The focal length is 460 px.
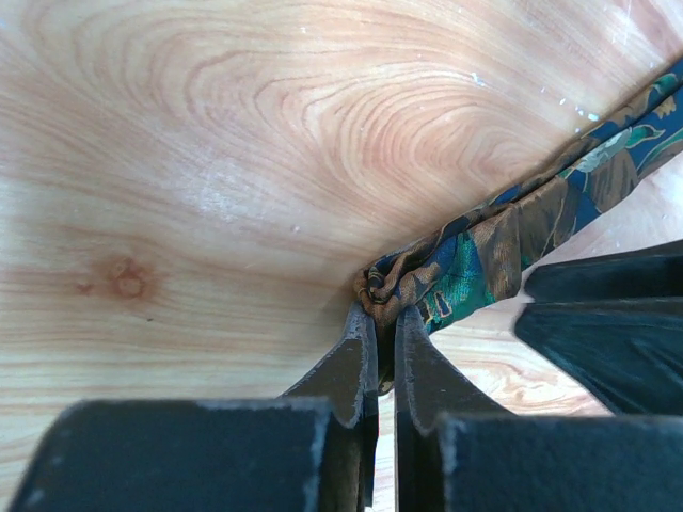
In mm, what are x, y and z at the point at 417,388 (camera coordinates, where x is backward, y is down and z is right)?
(-81, 24, 14)

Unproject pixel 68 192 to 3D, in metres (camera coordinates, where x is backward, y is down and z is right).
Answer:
(-0.104, -0.013, -0.058)

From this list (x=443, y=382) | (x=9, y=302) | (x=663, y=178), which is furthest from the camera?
(x=663, y=178)

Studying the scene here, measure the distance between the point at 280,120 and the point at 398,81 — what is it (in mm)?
41

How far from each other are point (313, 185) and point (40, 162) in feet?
0.206

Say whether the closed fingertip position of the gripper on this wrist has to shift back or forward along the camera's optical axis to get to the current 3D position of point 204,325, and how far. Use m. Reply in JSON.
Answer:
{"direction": "back", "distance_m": 0.021}

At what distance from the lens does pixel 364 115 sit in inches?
5.41

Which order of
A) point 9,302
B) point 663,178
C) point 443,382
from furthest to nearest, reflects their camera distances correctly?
point 663,178 → point 9,302 → point 443,382

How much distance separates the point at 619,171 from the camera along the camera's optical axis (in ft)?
0.653

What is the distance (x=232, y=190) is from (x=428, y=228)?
0.233 feet

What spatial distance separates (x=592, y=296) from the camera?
0.162 m

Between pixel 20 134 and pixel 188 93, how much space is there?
0.034 meters

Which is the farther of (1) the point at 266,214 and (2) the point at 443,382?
(1) the point at 266,214

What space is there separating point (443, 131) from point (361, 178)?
3.6cm

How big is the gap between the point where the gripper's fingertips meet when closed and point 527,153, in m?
0.091

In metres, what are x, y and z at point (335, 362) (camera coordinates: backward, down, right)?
(-0.096, 0.022, -0.001)

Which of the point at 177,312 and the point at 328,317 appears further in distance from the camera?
the point at 328,317

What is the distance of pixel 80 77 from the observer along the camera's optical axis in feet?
0.330

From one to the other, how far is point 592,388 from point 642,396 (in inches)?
0.61

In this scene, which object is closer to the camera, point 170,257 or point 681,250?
point 170,257

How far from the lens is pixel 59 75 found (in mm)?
99

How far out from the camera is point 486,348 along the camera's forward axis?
0.197 meters

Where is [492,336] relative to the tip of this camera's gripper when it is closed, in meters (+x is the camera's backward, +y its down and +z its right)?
(-0.049, 0.017, 0.051)

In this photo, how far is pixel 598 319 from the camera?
0.436ft

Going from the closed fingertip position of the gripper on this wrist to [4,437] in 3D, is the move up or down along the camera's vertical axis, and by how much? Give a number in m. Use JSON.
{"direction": "down", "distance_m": 0.021}

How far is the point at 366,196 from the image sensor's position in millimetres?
144

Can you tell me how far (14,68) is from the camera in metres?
0.095
